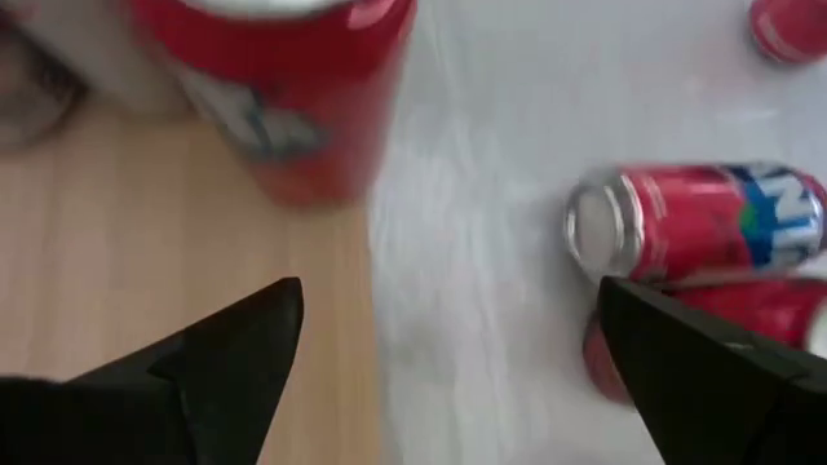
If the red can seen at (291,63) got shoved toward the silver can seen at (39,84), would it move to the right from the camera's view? No.
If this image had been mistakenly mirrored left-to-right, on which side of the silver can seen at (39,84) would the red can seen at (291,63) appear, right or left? Left.
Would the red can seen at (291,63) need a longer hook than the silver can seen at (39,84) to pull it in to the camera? No.
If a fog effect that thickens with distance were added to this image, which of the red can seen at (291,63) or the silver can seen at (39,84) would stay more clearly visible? The red can.
